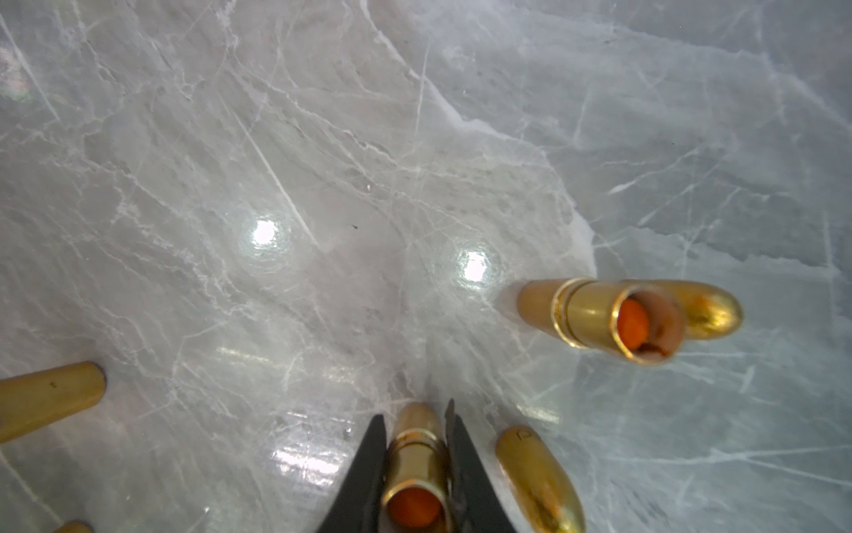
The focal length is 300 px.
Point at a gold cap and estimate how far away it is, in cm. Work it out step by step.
Position in the image: (542, 489)
Edge pixels: (515, 497), (564, 471)
Size in pixels = √((564 - 515)² + (497 - 471)²) = 55 px
Real size ≈ 1.8 cm
Depth = focal length · real size / size in pixels = 300 · 1.8 / 55 = 9.8 cm
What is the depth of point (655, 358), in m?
0.065
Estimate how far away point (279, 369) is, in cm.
12.2
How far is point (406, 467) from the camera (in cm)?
7.0
